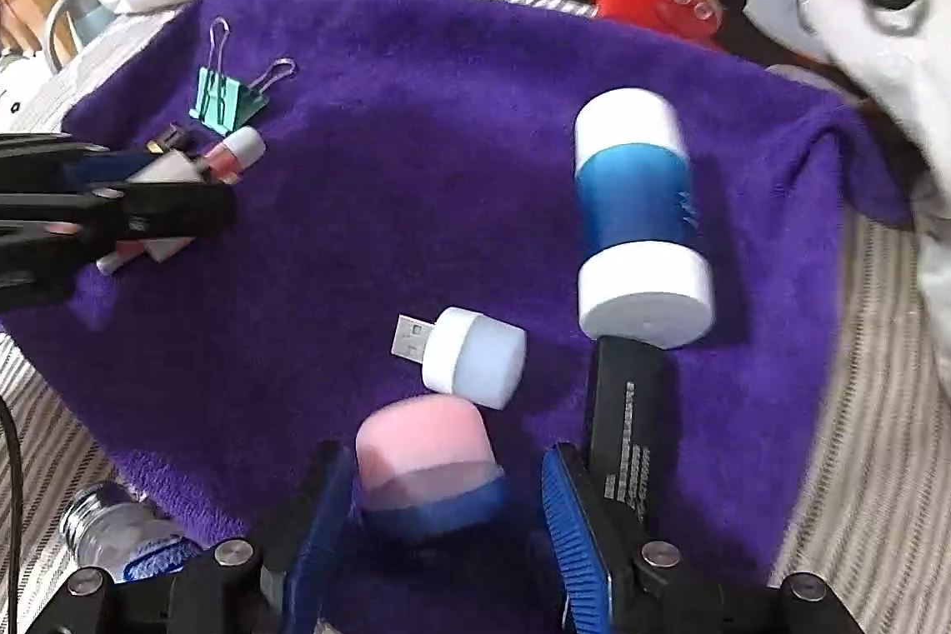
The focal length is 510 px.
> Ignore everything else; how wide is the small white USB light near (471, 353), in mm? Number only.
22
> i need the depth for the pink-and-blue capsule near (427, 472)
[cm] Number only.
11.7
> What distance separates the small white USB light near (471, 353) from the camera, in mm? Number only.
126
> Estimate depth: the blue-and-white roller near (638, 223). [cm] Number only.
12.2
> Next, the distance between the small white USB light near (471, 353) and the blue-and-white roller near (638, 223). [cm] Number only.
5.4
